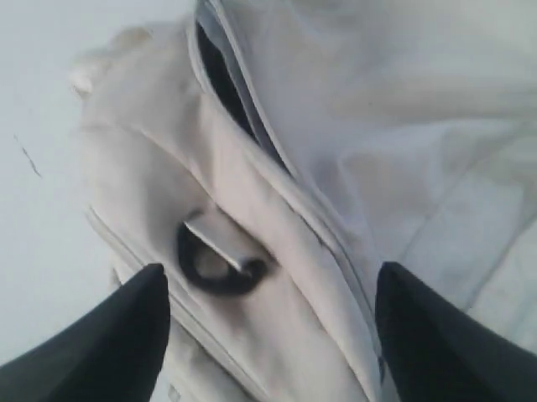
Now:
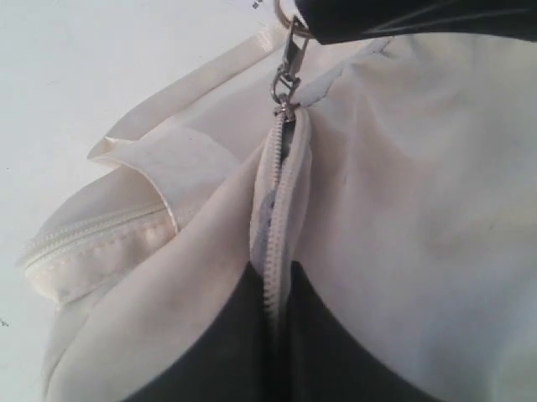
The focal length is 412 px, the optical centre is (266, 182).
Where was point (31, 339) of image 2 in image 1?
[51, 189]
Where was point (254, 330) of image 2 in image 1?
on the gripper
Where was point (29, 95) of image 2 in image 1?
[61, 28]
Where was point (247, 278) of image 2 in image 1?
on the gripper
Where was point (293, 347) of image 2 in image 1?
on the gripper
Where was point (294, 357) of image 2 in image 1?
on the gripper
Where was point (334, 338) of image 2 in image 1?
on the gripper
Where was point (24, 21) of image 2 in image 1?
out of view
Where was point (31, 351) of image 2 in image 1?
[50, 196]
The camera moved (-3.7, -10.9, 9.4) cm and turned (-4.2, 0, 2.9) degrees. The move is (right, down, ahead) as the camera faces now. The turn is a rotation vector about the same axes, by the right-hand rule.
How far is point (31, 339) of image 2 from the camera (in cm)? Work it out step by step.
Same point in image 1: (51, 189)
Lens distortion: small
Corrected for the turn = (51, 189) rotated by (4.2, 0, -2.9) degrees = (51, 170)
Disparity in y = 170 - 339 = -169 px
Pixels from centre = 170 - 182 = -12 px
Depth = (focal length · move down - pixels from centre · move ahead) / disparity = (412 · (-10.9) - (-12) · 9.4) / (-169) = (-4490.8 - (-112.8)) / (-169) = -4378 / (-169) = 25.9 cm
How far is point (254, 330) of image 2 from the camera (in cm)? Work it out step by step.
Same point in image 1: it moves with the camera, so can't triangulate
Depth by eye ≈ 8.2 cm
